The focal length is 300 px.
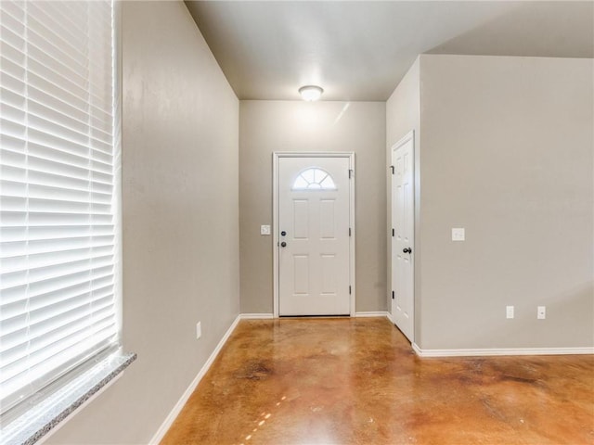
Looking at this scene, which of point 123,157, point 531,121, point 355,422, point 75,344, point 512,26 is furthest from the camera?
point 531,121

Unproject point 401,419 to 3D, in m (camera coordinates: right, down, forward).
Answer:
(0.63, 1.19, 1.80)

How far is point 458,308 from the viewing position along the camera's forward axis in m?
2.62

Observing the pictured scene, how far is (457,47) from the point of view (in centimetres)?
251

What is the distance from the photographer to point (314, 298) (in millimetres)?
3656

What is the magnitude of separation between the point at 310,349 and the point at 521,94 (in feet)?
9.71

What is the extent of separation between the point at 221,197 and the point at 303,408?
1.87 metres

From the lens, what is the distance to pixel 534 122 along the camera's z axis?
264cm

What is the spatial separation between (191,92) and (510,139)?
268cm

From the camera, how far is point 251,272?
11.9 ft

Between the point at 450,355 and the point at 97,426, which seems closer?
the point at 97,426

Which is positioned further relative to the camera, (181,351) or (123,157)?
(181,351)

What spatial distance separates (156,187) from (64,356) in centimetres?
88

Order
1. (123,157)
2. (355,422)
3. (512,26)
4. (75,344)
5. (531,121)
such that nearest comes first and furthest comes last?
(75,344), (123,157), (355,422), (512,26), (531,121)

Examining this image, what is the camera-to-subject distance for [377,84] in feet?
10.5

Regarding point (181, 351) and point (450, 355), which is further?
point (450, 355)

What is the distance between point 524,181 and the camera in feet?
8.66

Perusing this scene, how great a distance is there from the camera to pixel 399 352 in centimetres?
269

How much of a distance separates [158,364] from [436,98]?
2879mm

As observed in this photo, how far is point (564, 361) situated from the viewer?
2.53 m

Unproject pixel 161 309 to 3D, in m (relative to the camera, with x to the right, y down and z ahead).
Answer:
(-0.76, 0.49, 1.69)

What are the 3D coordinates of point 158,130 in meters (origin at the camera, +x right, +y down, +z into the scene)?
(-0.77, -0.51, 1.66)

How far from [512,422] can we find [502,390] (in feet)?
1.19
